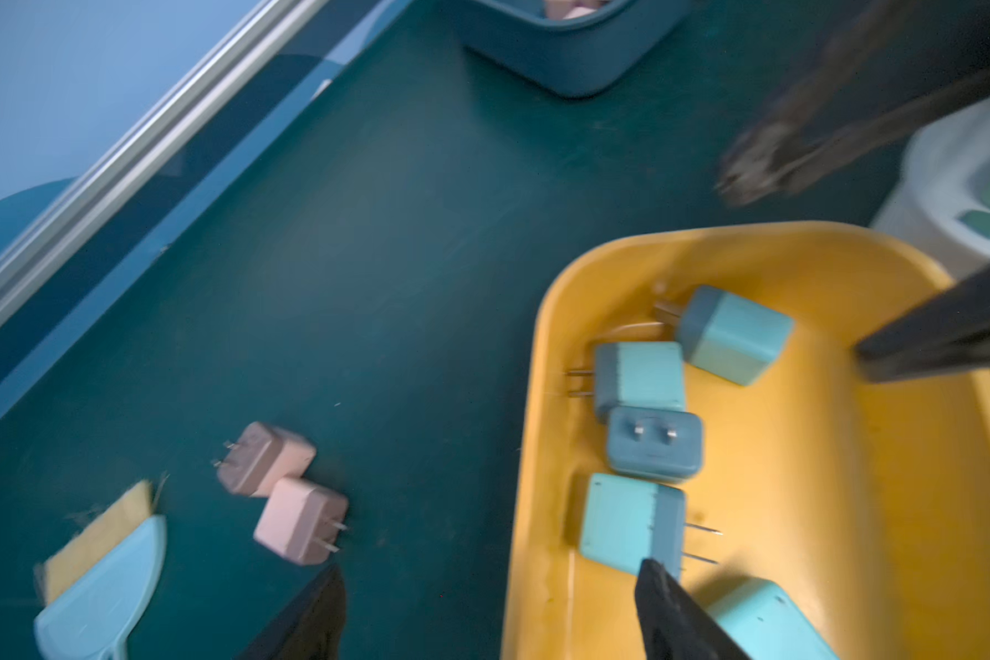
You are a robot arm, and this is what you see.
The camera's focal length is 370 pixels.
(1) If a person carried the light-blue plug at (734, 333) to the blue storage box at (575, 54), would they be moving it farther from the camera or closer to the camera?
Solution: Farther
(2) is the blue storage box at (575, 54) left or right of the light-blue dustpan in this picture?
Solution: Right
(3) In the image, which vertical direction moves the gripper away from the light-blue plug?
Solution: Down
(4) Horizontally in the photo, is the path from the light-blue plug to the blue storage box at (575, 54) to the right or to the left?
Solution: Left
(5) If we drive the gripper forward 7.4cm, do the fingertips go past the point where they'd be even with the light-blue dustpan?
Solution: No
(6) In the image, is the light-blue plug up or down from the blue storage box at (575, 54)?
Solution: Down
